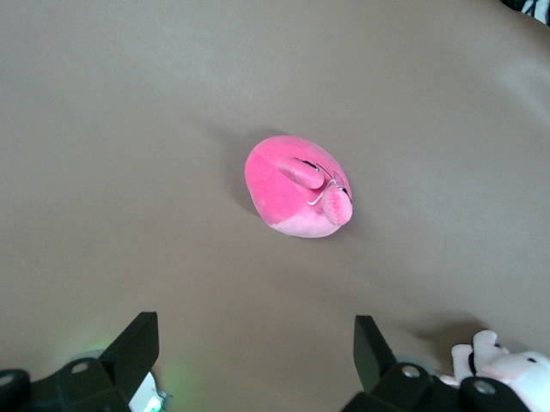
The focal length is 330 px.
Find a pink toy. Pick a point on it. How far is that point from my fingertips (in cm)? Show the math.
Where the fingertips would meet: at (256, 335), depth ≈ 16.4 cm
Pink toy: at (298, 186), depth ≈ 44.1 cm
Forward = object depth − fingertip depth = 44.1 − 16.4 = 27.7 cm
Right of the fingertips ≈ 3.8 cm
Down from the fingertips ≈ -9.3 cm
Total distance = √(forward² + right² + down²) = √(27.7² + 3.8² + (-9.3)²) = 29.5 cm
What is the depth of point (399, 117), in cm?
57.7
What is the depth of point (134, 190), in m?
0.610
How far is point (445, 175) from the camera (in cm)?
59.7
